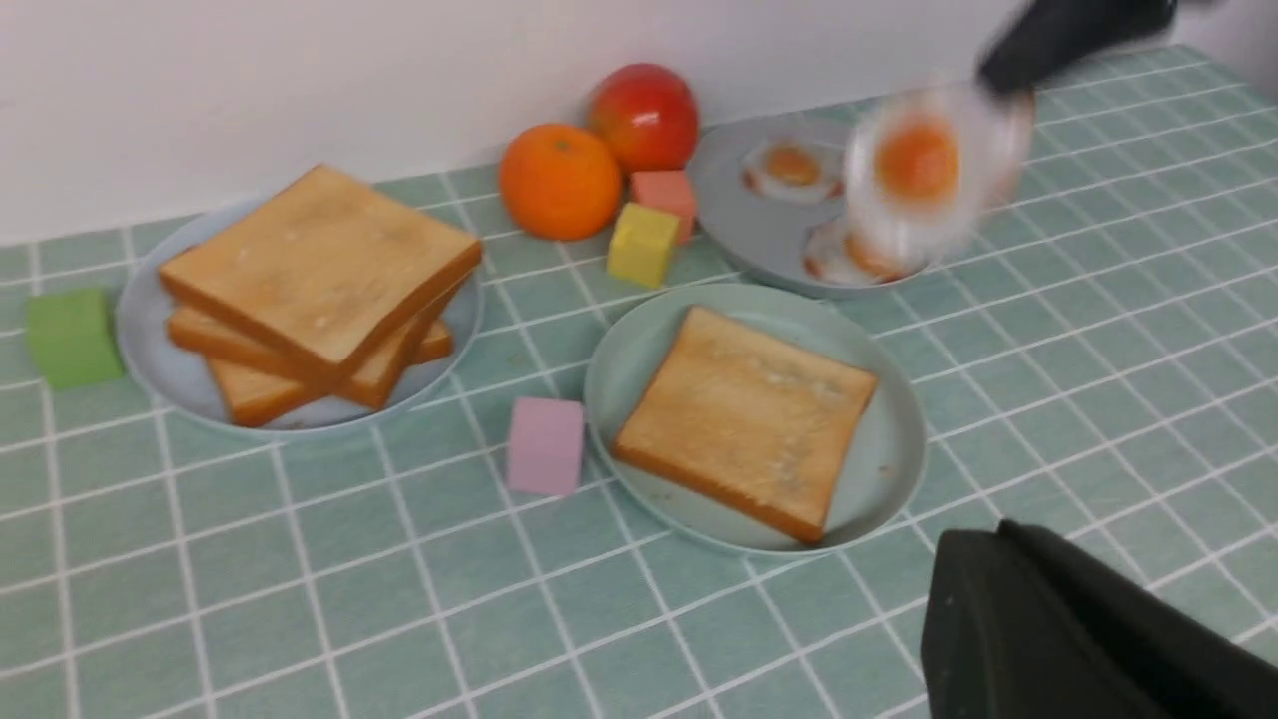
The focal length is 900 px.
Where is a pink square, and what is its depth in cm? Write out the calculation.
Pixel: (547, 420)
Edge pixels: (540, 493), (550, 399)
Apparent size = √((550 − 540)² + (493 − 399)²) = 95 px
Real size ≈ 5.0 cm
Distance = focal length × real size / apparent size = 900 × 5.0 / 95 = 47.4 cm
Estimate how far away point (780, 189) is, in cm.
67.7
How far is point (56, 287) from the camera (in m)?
0.532
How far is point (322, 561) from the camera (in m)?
0.437
